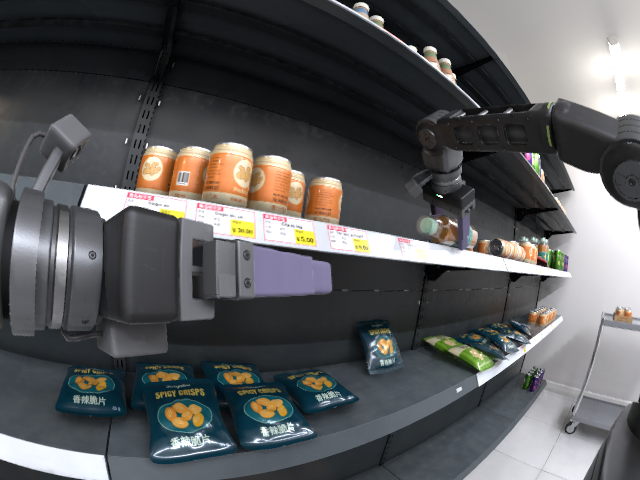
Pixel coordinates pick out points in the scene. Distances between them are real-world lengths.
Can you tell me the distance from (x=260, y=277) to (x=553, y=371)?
3039mm

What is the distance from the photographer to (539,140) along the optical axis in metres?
0.257

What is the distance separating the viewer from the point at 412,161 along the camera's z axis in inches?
36.89

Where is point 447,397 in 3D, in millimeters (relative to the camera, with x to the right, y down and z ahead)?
(363, 449, 638)

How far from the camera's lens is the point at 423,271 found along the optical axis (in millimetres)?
994

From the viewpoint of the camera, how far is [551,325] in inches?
57.04

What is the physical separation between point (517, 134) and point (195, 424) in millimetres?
658

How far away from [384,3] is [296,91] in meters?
0.467

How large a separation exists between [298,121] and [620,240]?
110.02 inches

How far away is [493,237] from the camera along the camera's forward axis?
132.9 cm

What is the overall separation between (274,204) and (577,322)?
2847 mm

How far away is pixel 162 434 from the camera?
1.016 feet

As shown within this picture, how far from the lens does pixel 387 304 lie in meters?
0.902

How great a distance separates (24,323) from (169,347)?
23.27 inches

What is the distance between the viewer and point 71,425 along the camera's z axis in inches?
9.95

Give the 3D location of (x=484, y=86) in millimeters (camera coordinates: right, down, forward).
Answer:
(760, -709, 976)

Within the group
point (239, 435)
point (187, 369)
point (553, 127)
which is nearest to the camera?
point (553, 127)

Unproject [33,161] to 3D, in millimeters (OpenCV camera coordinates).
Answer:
(-645, -177, 359)

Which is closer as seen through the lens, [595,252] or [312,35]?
[312,35]

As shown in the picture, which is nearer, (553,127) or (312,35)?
(553,127)

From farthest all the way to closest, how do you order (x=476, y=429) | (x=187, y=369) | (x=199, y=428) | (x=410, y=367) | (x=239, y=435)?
(x=476, y=429), (x=410, y=367), (x=187, y=369), (x=239, y=435), (x=199, y=428)

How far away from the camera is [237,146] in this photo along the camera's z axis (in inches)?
13.97

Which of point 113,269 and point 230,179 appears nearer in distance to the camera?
point 113,269
